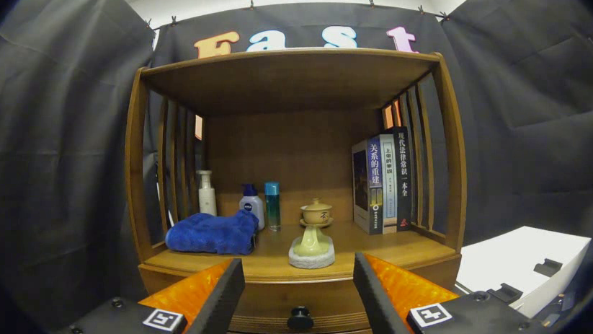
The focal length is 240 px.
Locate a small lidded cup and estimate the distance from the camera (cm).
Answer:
(315,213), 59.1 cm

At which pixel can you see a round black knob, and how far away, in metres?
(300, 319), 0.254 metres

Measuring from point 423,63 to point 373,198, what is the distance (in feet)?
1.134

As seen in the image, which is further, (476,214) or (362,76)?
(476,214)

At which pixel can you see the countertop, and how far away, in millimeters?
[388, 249], 399 millimeters

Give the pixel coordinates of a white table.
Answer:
[517, 262]

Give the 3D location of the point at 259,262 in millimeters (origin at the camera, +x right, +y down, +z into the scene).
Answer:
(-64, 190, 377)

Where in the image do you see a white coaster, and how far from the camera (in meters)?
(313,261), 0.339 meters

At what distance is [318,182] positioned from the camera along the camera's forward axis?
69.2 cm

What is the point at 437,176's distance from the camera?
991 millimetres

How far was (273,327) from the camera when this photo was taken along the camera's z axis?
28.9 centimetres

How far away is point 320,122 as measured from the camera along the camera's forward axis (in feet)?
2.322

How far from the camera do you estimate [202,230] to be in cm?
40.6

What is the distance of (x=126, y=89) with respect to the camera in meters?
0.950

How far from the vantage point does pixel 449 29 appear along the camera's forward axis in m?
1.155

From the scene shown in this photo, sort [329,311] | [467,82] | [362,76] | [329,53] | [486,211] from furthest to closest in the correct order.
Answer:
[467,82]
[486,211]
[362,76]
[329,53]
[329,311]

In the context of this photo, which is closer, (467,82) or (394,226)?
(394,226)

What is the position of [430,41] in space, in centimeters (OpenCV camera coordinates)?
(87.0, -93.5, 113.8)

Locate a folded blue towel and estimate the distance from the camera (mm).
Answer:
[212, 233], 400 mm

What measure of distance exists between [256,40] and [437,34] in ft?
3.991

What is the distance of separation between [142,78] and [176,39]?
116.6 centimetres

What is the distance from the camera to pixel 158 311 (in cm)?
6.3

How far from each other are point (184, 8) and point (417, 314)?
77.98 inches
